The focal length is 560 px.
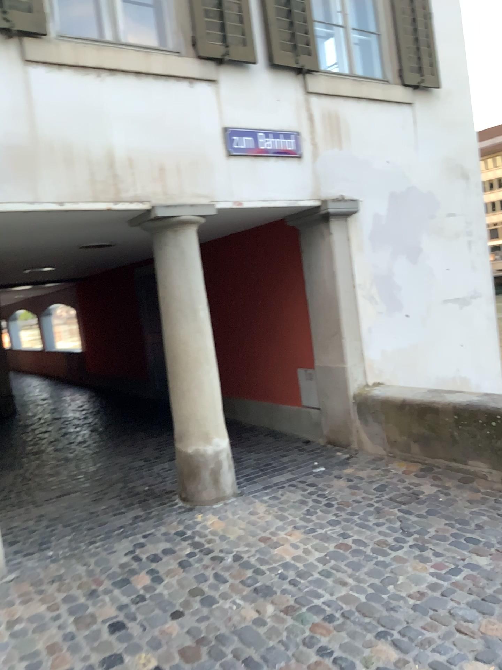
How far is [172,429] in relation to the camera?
14.0 feet

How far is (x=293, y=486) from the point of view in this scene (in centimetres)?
434

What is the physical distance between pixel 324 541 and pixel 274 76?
11.9ft

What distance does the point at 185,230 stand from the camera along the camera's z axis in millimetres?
4152

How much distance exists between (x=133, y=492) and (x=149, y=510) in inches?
17.9

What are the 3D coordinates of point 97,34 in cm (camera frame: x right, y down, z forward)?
(-104, -199, 382)

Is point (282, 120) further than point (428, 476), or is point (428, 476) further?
point (282, 120)

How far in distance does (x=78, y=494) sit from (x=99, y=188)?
2.52 meters

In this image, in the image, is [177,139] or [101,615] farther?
[177,139]

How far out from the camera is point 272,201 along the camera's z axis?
4641 millimetres

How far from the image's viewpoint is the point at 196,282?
420 cm

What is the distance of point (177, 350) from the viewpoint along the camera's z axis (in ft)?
13.6

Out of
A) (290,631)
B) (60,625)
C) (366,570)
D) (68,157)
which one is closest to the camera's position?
(290,631)

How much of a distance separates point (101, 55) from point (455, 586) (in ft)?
12.6

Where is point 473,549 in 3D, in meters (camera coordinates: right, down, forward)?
(1.23, 1.22, 3.08)

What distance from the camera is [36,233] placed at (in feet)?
14.1

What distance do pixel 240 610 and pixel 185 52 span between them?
12.3 feet

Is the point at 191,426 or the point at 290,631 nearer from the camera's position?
the point at 290,631

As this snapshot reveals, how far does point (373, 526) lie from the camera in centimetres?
350

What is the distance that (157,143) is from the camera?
158 inches

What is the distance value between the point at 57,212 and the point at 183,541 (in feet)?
7.43

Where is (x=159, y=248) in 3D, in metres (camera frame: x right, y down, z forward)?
(-0.67, -0.59, 4.18)

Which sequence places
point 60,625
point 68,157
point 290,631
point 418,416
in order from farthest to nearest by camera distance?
point 418,416, point 68,157, point 60,625, point 290,631
